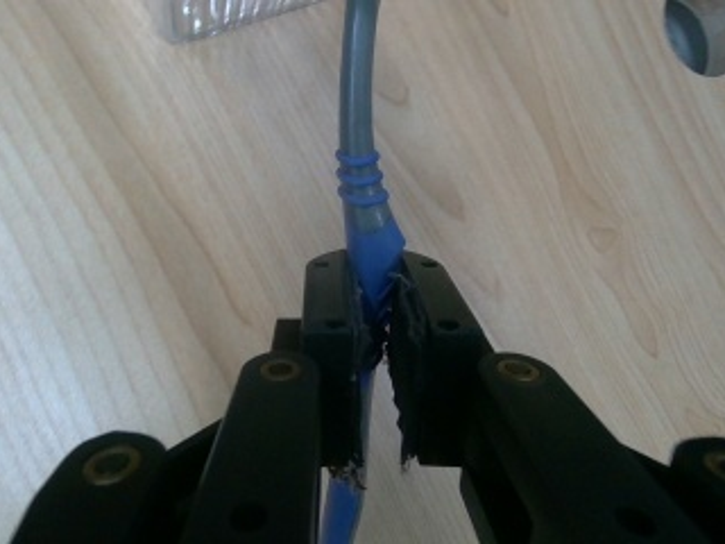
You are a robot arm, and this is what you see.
Depth to the spot at pixel [73, 60], please.
(a) 16 cm (b) 33 cm
Answer:
a
Depth to the blue toothbrush near [363, 214], please.
(a) 4 cm (b) 10 cm
Answer:
b
Depth to the spot at pixel [121, 336], please.
(a) 29 cm (b) 5 cm (c) 16 cm (d) 9 cm
Answer:
c
Depth to the spot at pixel [177, 155], please.
(a) 11 cm (b) 4 cm (c) 17 cm (d) 7 cm
Answer:
c
Depth to the spot at pixel [16, 225], please.
(a) 8 cm (b) 15 cm (c) 27 cm
Answer:
b
Depth to the spot at pixel [390, 157], please.
(a) 13 cm (b) 19 cm (c) 29 cm
Answer:
b
